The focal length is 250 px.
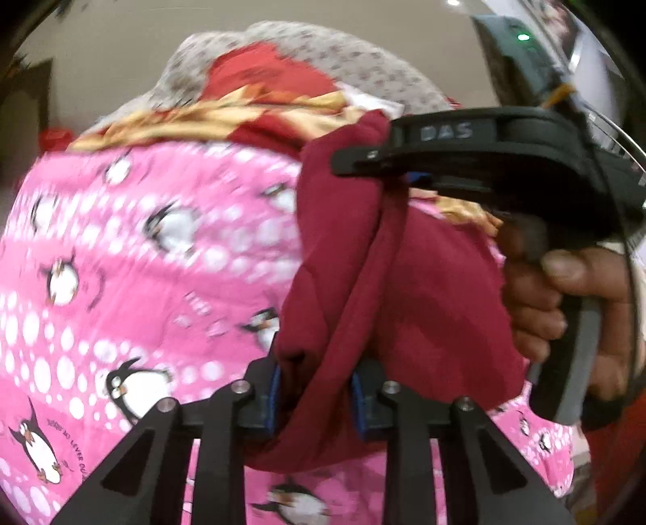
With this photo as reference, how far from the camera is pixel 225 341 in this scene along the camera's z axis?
18.0cm

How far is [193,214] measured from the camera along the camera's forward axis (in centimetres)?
20.3

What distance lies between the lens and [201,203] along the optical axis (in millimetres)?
208

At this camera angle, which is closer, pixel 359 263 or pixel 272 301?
pixel 359 263

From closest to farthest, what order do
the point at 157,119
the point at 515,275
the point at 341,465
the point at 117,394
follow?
the point at 515,275
the point at 117,394
the point at 341,465
the point at 157,119

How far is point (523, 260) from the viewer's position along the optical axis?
0.086 metres

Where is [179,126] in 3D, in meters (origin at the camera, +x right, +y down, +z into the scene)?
(-0.162, -0.181, 0.228)

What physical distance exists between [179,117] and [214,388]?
1.130 ft

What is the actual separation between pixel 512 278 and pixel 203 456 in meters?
0.139

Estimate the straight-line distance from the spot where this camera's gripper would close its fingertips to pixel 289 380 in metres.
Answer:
0.038

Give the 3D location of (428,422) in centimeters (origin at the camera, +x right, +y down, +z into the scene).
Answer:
(3.8, 4.7, 6.3)

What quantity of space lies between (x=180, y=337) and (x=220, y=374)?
0.041m

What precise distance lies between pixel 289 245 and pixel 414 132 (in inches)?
6.41

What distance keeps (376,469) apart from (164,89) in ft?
3.375

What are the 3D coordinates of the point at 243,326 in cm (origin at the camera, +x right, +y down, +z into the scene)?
(-5.5, 4.0, 19.2)

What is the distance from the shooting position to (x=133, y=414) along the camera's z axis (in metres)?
0.115

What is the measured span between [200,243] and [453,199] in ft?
1.458

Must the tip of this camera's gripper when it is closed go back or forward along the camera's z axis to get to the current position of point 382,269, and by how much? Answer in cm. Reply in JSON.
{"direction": "back", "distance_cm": 2.9}

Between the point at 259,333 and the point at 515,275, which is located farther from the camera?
the point at 259,333

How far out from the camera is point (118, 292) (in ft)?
0.504

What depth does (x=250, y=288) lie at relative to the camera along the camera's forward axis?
209 millimetres

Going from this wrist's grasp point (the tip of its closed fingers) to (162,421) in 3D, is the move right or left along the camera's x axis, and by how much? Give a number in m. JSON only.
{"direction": "left", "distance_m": 0.047}

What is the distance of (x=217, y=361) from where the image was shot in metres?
0.168

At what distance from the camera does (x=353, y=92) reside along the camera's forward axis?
63.9 centimetres

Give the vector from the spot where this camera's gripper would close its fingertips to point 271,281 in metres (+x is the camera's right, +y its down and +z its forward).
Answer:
(-0.036, -0.030, 0.087)

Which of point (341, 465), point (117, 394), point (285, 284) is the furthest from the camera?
point (285, 284)

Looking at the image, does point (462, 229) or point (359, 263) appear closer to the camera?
point (359, 263)
